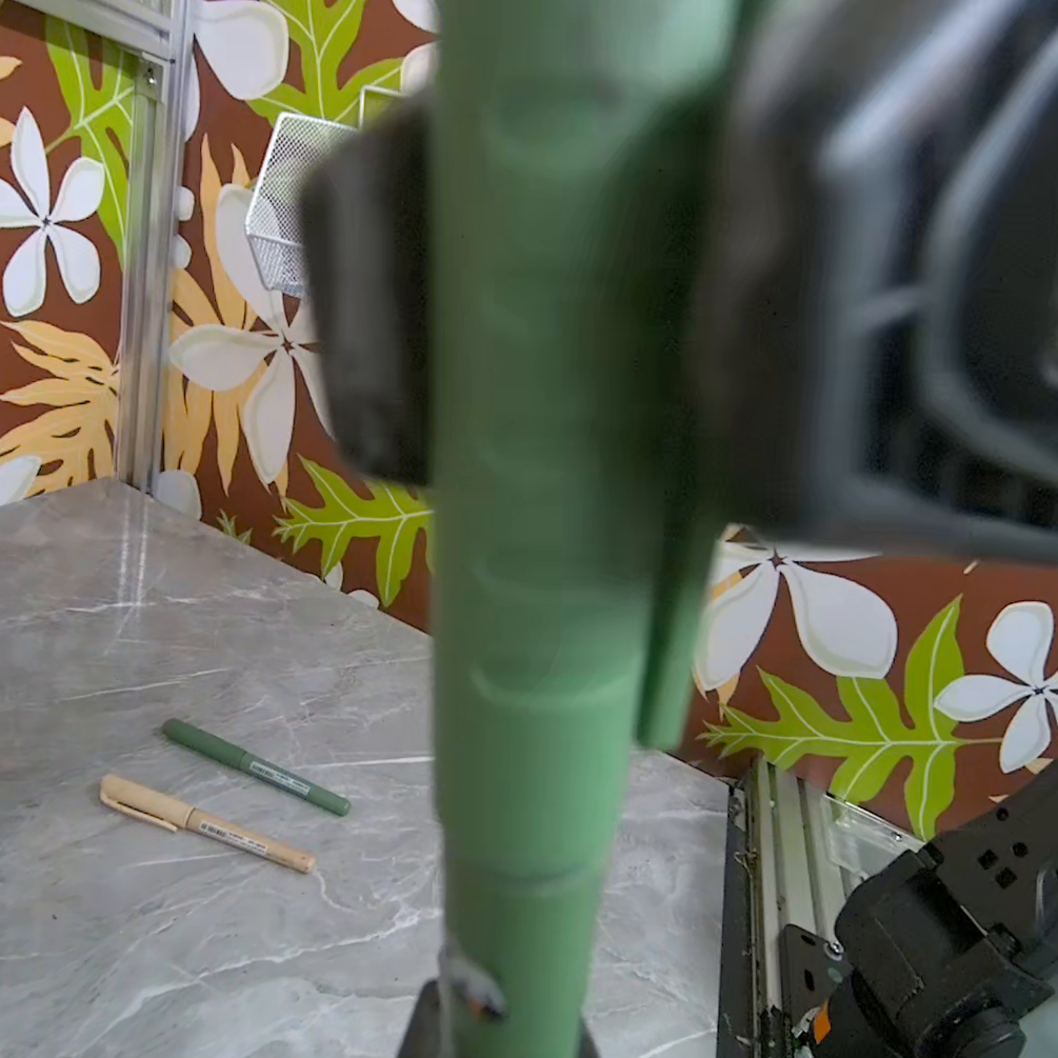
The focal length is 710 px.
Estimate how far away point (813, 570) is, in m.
0.618
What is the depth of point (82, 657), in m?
0.526
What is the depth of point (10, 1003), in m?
0.328
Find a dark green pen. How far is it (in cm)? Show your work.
Position in the image: (196, 739)
Endpoints: (163, 724), (349, 809)
Apparent span = sqrt((349 - 163)^2 + (809 - 724)^2) = 205 px
Physical span ≈ 13.9 cm
Distance = focal length * physical span / apparent span = 710 * 13.9 / 205 = 48.1 cm
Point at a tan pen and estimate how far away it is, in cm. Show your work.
Position in the image: (126, 796)
Endpoints: (100, 787), (314, 868)
Apparent span = sqrt((314 - 100)^2 + (868 - 787)^2) = 229 px
Physical span ≈ 13.6 cm
Distance = focal length * physical span / apparent span = 710 * 13.6 / 229 = 42.2 cm
